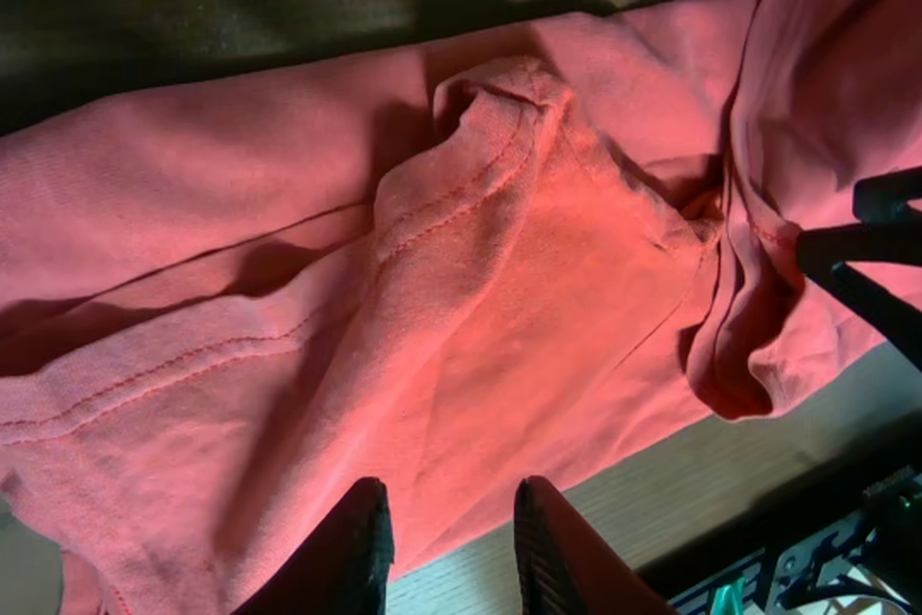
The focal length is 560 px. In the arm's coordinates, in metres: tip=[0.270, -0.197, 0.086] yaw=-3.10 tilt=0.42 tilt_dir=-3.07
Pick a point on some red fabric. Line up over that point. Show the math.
Red fabric: at (280, 282)
Going straight down, the gripper lands at: (357, 350)
Offset right in the image: about -0.014 m
Offset up in the image: about 0.012 m
Image right, in the arm's axes = (cos(yaw), sin(yaw)) = (cos(-3.10), sin(-3.10)) = (-0.999, -0.042)
Image up, in the arm's axes = (-sin(yaw), cos(yaw)) = (0.042, -0.999)
Move = offset right * image right + offset up * image up = -0.014 * (-0.999, -0.042) + 0.012 * (0.042, -0.999) = (0.014, -0.011) m
Goal = tip + move = (0.270, -0.197) + (0.014, -0.011) = (0.284, -0.208) m
Length of the move = sqrt(0.014^2 + (-0.011)^2) = 0.018 m
Lined up to begin with (within 0.02 m)? 0.018 < 0.02, so yes
